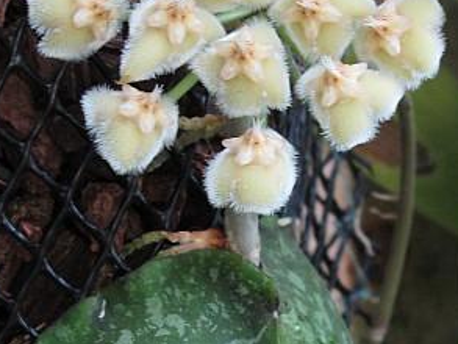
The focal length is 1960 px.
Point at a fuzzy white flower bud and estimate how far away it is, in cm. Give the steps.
Position in the image: (349, 100)
Endpoints: (297, 86), (394, 110)
Size in the image = sqrt((394 - 297)^2 + (110 - 86)^2) = 100 px
Real size ≈ 1.2 cm
Depth = focal length * real size / size in the image = 1960 * 1.2 / 100 = 23.5 cm
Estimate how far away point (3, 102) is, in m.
0.27
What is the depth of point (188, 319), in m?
0.26
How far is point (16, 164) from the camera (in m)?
0.27
